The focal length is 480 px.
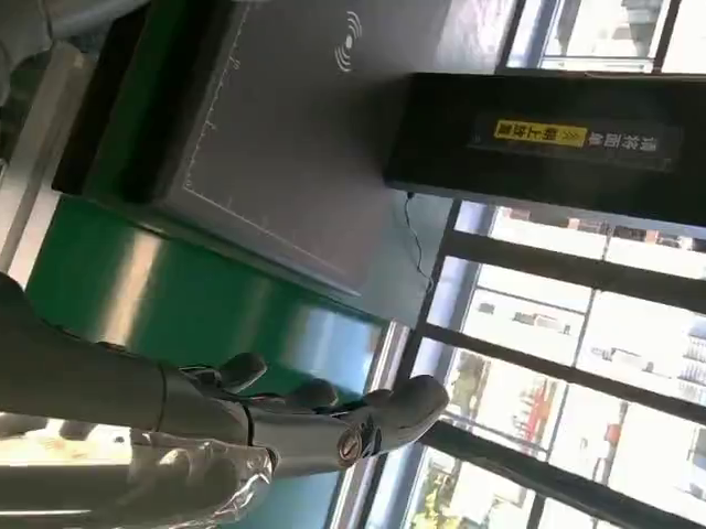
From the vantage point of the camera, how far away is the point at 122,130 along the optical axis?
0.966 feet

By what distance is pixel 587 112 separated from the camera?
52.3 cm

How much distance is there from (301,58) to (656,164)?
0.361 m

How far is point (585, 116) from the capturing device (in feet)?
1.716

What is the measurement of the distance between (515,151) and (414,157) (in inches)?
4.56

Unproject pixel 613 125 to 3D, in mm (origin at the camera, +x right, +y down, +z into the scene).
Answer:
(268, -144, 510)

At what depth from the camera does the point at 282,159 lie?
1.326 ft

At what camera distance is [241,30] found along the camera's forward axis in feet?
1.072

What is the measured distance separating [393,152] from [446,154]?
2.67 inches

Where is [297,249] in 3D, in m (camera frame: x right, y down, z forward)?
(-0.055, -0.014, 0.460)

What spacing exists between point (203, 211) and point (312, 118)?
0.495 feet

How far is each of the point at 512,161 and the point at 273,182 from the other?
0.286 m

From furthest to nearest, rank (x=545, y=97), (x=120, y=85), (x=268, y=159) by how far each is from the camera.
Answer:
1. (x=545, y=97)
2. (x=268, y=159)
3. (x=120, y=85)

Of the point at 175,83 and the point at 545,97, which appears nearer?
the point at 175,83

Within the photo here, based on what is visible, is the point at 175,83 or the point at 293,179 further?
the point at 293,179

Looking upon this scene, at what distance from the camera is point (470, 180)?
557 mm

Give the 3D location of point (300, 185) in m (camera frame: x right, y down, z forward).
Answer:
(-0.049, -0.073, 0.438)

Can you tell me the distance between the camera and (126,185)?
0.997 ft

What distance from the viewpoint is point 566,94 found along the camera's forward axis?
53.5 cm

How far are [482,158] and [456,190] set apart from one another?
0.150 ft

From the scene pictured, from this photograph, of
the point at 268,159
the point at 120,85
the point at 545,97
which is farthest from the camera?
the point at 545,97

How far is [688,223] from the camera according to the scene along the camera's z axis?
18.55 inches
